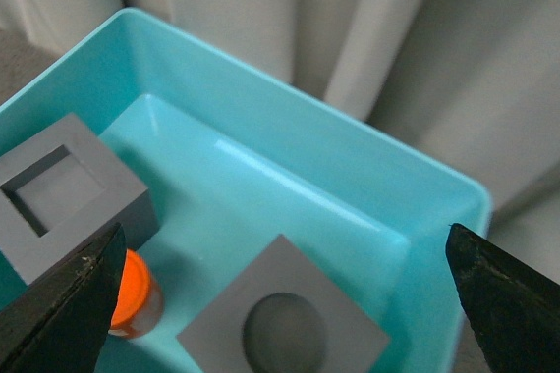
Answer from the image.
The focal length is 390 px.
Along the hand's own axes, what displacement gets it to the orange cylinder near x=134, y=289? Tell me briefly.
Looks like 2.9 inches left, 4.6 inches down and 3.1 inches forward.
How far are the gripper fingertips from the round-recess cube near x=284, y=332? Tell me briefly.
6.3 inches away.
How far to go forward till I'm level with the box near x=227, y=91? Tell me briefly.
Something like 9.2 inches.
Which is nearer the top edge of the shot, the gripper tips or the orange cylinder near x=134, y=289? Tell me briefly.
The gripper tips are closer to the top edge than the orange cylinder near x=134, y=289.
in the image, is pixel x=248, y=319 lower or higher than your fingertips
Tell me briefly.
In the image, pixel x=248, y=319 appears lower than the fingertips.
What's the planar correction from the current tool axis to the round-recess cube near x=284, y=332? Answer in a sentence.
The alignment correction needed for the round-recess cube near x=284, y=332 in the end effector's frame is 0.6 inches right and 5.7 inches down.
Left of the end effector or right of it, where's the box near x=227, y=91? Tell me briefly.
Should be left.
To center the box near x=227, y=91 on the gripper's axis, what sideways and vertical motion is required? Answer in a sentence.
The sideways and vertical offset from the gripper's axis to the box near x=227, y=91 is 1.0 inches left and 2.2 inches down.
